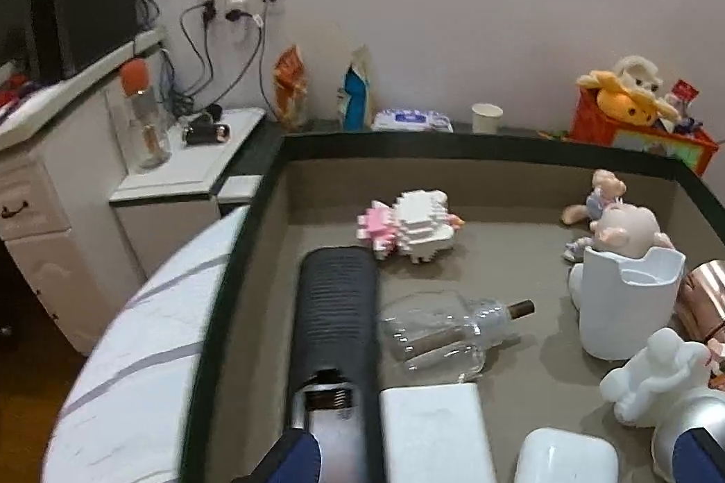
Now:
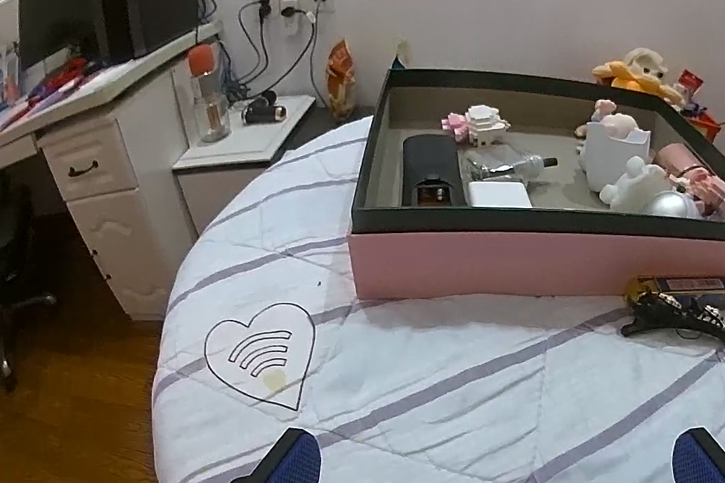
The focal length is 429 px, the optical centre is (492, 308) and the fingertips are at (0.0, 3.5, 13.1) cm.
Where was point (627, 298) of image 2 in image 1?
out of view
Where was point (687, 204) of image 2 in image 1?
out of view
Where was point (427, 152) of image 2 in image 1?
[329, 296]
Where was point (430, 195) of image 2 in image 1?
[325, 402]
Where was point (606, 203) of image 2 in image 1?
[610, 399]
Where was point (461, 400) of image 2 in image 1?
out of view
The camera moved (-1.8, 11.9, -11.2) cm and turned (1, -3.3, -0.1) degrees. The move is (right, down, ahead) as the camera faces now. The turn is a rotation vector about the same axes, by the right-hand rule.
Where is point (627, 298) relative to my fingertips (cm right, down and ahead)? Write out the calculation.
In image 1: out of view, so can't triangulate
Estimated depth ≈ 25.2 cm
Right of the camera ≈ 8.2 cm
Down from the camera ≈ -0.6 cm
Offset = (right, down, depth) − fingertips = (8.2, -0.6, 25.2) − (0.0, 3.5, 13.1) = (8.2, -4.1, 12.1) cm
Between the fingers? no
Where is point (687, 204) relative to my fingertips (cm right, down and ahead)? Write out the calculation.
In image 1: out of view, so can't triangulate
Estimated depth ≈ 25.4 cm
Right of the camera ≈ 12.8 cm
Down from the camera ≈ -6.8 cm
Offset = (right, down, depth) − fingertips = (12.8, -6.8, 25.4) − (0.0, 3.5, 13.1) = (12.8, -10.3, 12.3) cm
Between the fingers? no
